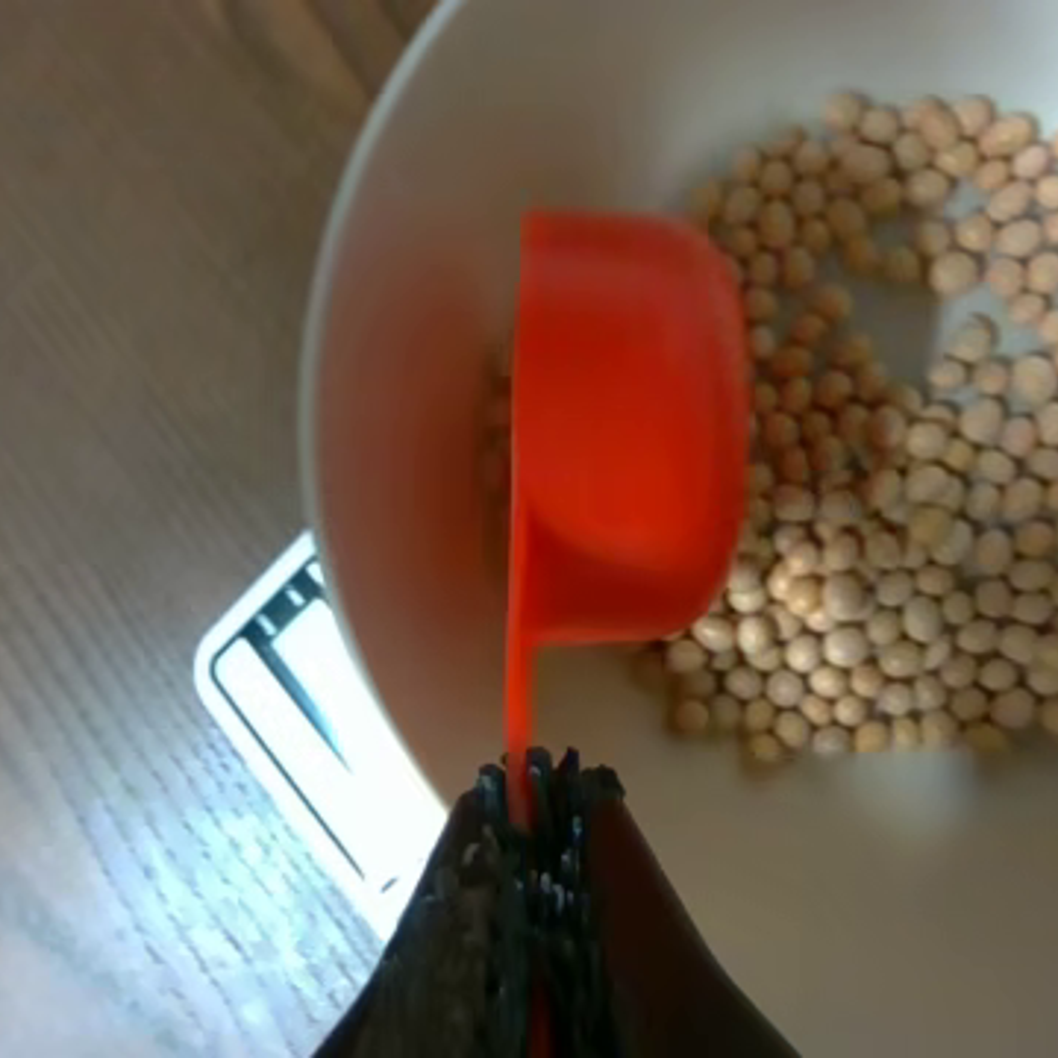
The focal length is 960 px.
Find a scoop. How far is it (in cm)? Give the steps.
Location: (627, 318)
Opposite edges: (512, 485), (742, 490)
Apparent size = sqrt((742 - 512)^2 + (490 - 485)^2) = 230 px
Actual size ≈ 2.9 cm
Depth = focal length * actual size / apparent size = 960 * 2.9 / 230 = 12.1 cm
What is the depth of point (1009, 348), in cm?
16.6
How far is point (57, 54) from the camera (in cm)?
26.1
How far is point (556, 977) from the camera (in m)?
0.07
